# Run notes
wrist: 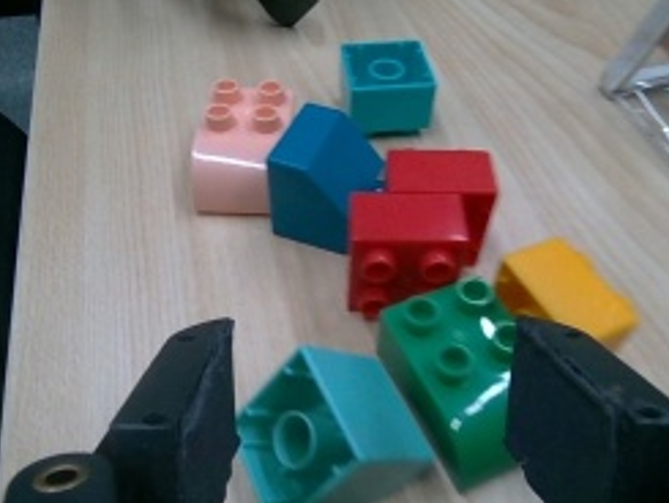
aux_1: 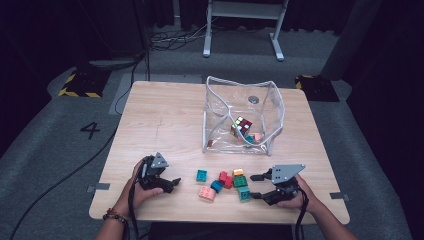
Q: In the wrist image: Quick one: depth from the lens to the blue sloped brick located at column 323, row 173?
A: 18cm
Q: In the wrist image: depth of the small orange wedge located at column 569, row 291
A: 15cm
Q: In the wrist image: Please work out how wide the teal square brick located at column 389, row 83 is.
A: 3cm
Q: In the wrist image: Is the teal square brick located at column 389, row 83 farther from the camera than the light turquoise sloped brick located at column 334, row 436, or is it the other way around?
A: the teal square brick
